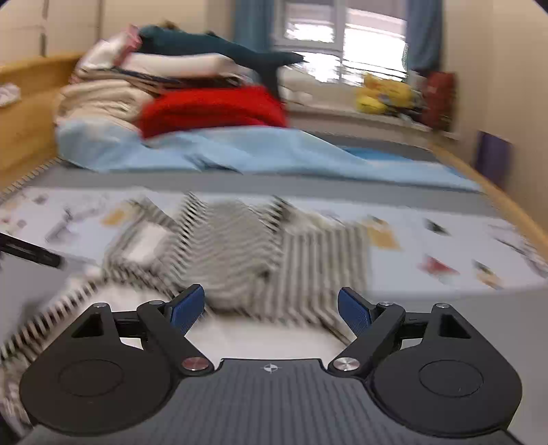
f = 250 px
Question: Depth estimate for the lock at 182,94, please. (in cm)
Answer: not in this picture

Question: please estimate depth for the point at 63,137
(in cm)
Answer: 82.9

